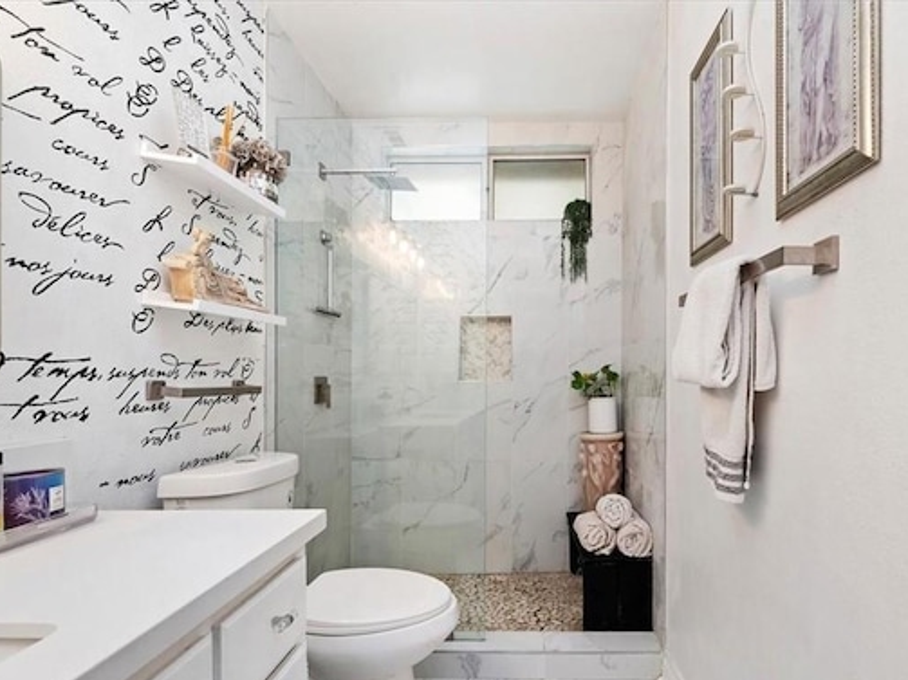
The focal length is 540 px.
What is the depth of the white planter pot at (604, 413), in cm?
280.7
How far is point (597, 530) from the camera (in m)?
2.245
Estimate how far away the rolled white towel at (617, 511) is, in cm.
233.4
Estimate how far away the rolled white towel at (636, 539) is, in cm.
218.2
